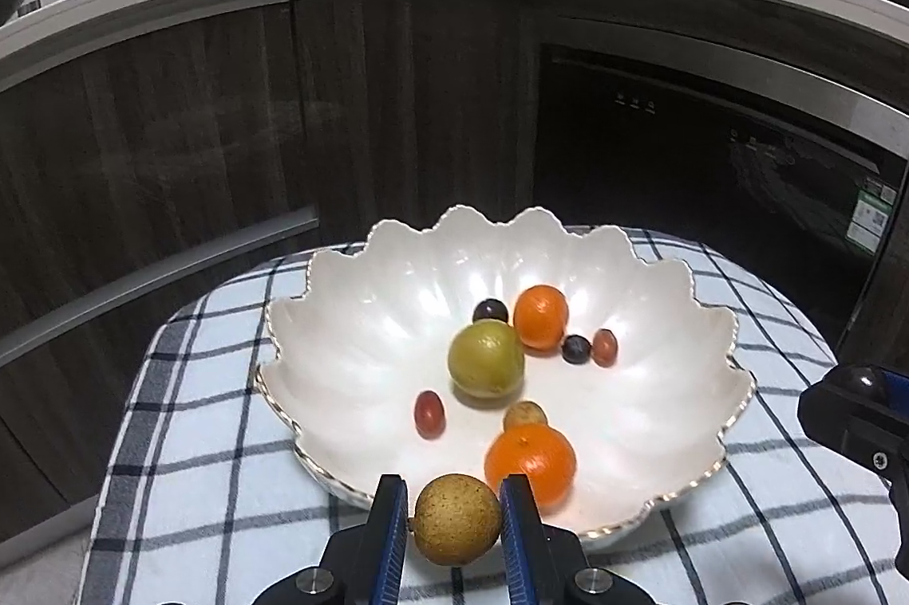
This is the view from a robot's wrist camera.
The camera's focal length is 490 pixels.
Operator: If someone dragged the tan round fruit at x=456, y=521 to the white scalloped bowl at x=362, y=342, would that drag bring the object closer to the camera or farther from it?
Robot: farther
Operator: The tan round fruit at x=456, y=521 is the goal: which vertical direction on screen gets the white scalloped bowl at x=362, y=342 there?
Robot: down
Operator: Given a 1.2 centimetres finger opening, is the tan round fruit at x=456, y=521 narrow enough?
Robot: no
